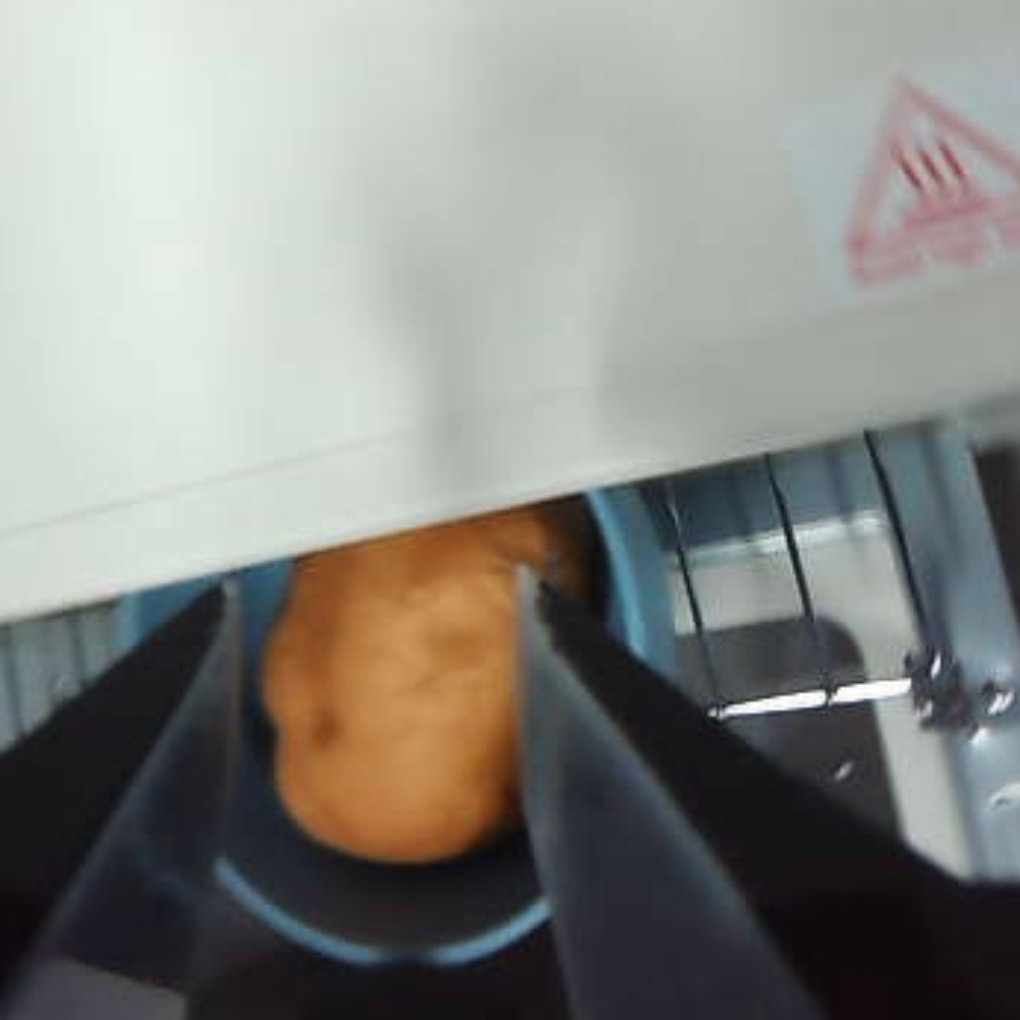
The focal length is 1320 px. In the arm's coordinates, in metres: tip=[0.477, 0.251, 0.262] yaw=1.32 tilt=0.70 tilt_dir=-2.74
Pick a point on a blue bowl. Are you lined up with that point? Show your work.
Blue bowl: pixel (369, 918)
Spot straight below the gripper: (779, 600)
Offset right in the image ≈ -0.060 m
Offset up in the image ≈ -0.060 m
Image right, in the arm's axes = (cos(yaw), sin(yaw)) = (cos(1.32), sin(1.32)) = (0.248, 0.969)
Image up, in the arm's axes = (-sin(yaw), cos(yaw)) = (-0.969, 0.248)
Move = offset right × image right + offset up × image up = -0.060 × (0.248, 0.969) + (-0.060) × (-0.969, 0.248) = (0.043, -0.073) m
Goal = tip + move = (0.477, 0.251) + (0.043, -0.073) = (0.520, 0.178) m
Distance to move = √(0.043² + (-0.073)²) = 0.085 m
Lined up (within 0.02 m)? 0.085 ≥ 0.02, so no
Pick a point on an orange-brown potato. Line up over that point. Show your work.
Orange-brown potato: pixel (393, 717)
Spot straight below the gripper: (779, 600)
Offset right in the image ≈ -0.052 m
Offset up in the image ≈ -0.023 m
Image right, in the arm's axes = (cos(yaw), sin(yaw)) = (cos(1.32), sin(1.32)) = (0.248, 0.969)
Image up, in the arm's axes = (-sin(yaw), cos(yaw)) = (-0.969, 0.248)
Move = offset right × image right + offset up × image up = -0.052 × (0.248, 0.969) + (-0.023) × (-0.969, 0.248) = (0.009, -0.056) m
Goal = tip + move = (0.477, 0.251) + (0.009, -0.056) = (0.486, 0.195) m
Distance to move = √(0.009² + (-0.056)²) = 0.057 m
Lined up already (within 0.02 m)? 0.057 ≥ 0.02, so no
